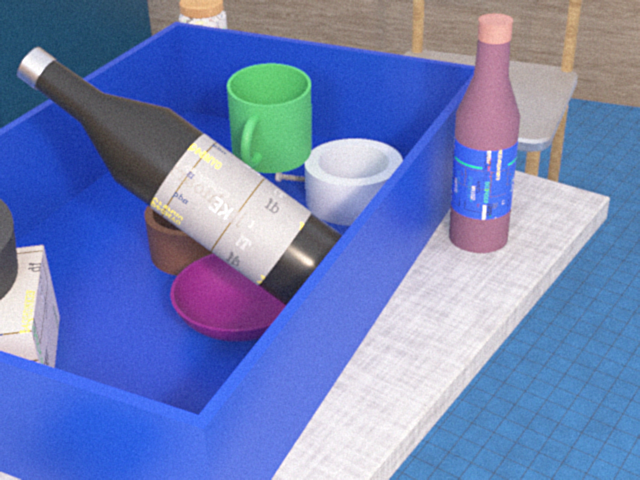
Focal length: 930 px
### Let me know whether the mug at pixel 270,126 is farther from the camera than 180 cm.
No

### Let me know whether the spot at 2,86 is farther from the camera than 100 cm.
Yes

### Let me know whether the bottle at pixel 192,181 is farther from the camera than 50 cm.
Yes

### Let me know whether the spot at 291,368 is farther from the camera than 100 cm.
No

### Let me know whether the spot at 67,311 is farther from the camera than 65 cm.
Yes

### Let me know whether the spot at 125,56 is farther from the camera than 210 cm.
No

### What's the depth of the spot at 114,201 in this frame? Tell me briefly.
102.7 cm or so.

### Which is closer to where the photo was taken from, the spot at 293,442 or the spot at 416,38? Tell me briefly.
Going with the spot at 293,442.

